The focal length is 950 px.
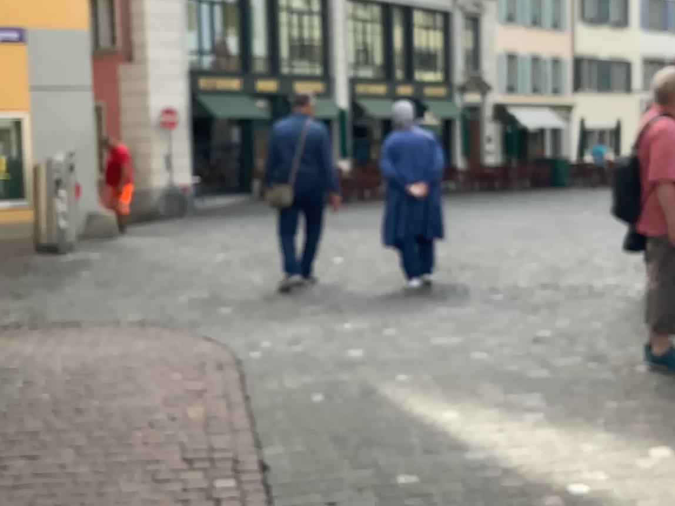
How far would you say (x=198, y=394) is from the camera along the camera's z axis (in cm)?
498

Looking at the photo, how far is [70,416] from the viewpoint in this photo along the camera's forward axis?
181 inches

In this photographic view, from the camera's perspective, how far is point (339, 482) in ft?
12.0

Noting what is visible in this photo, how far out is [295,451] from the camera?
4036 millimetres

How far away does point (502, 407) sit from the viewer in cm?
443

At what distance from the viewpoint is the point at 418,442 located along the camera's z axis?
403 centimetres

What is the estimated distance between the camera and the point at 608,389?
4.62 m
